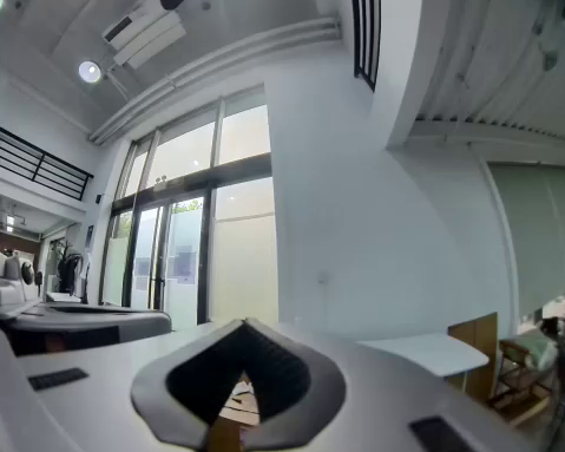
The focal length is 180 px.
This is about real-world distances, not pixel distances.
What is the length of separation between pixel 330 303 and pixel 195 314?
149.9 cm

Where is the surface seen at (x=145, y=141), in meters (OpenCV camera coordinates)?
(-2.960, -1.944, 3.005)

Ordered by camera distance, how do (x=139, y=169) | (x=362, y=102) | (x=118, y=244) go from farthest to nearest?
1. (x=139, y=169)
2. (x=118, y=244)
3. (x=362, y=102)

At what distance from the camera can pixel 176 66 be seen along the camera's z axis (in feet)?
7.44

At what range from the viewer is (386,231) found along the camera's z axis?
1.42 meters

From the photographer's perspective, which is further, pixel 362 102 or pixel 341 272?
pixel 362 102

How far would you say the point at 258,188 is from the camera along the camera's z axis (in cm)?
209.3

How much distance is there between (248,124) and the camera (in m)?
2.46

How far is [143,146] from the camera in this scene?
296.2 centimetres

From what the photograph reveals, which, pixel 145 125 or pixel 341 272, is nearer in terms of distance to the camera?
pixel 341 272

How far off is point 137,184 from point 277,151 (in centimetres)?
277.1

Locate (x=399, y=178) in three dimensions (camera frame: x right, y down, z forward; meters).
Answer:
(1.075, -0.421, 1.514)

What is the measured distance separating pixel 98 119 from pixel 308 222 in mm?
5150

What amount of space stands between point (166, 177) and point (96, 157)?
2.93 metres

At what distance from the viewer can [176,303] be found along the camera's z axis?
1.84 metres

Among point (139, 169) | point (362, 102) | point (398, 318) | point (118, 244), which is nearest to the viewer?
point (398, 318)

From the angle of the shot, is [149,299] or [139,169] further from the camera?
[139,169]

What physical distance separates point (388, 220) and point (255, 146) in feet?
5.97

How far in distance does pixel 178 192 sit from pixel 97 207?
2.04 meters

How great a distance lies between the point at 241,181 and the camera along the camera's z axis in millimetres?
2163

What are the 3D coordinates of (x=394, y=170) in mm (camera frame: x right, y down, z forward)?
(1051, -504, 1542)

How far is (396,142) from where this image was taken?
1561mm

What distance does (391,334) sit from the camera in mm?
1185
